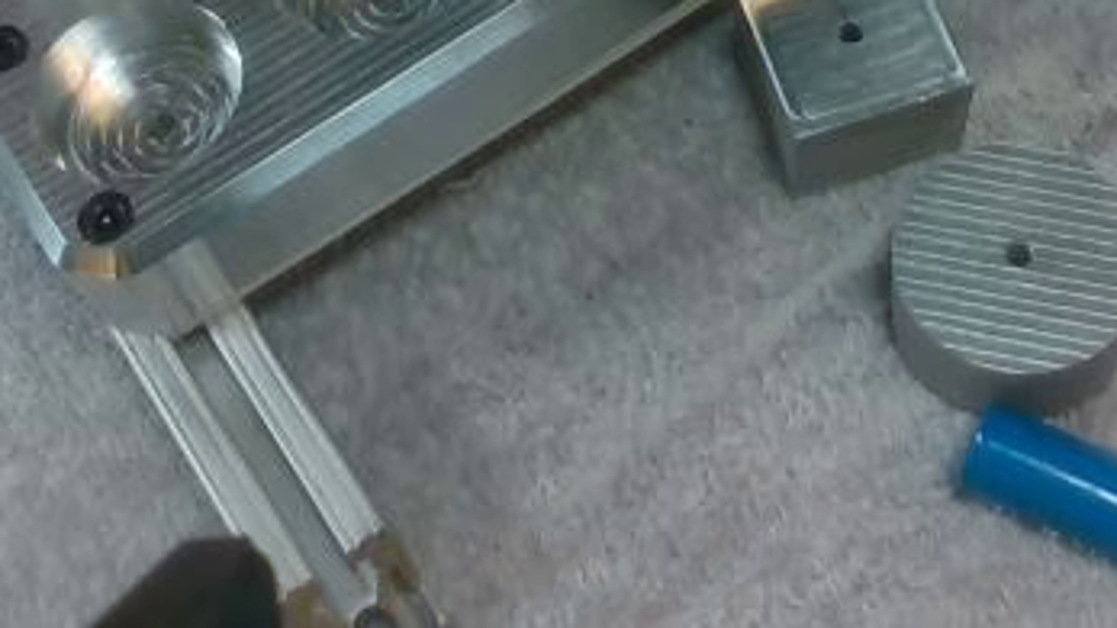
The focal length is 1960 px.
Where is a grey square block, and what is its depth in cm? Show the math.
Position in the image: (854, 66)
Edge pixels: (758, 94), (948, 33)
Span in the image = √((948 − 758)² + (94 − 33)²) = 200 px
Actual span ≈ 4.1 cm
Distance = focal length × actual span ÷ span in the image = 1960 × 4.1 ÷ 200 = 40.2 cm
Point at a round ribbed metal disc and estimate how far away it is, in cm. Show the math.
Position in the image: (1018, 243)
Edge pixels: (1018, 146), (1018, 407)
Span in the image = 407 − 146 = 261 px
Actual span ≈ 5.1 cm
Distance = focal length × actual span ÷ span in the image = 1960 × 5.1 ÷ 261 = 38.3 cm
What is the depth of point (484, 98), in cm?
39.6
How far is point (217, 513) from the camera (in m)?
0.394
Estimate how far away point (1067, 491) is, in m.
0.370
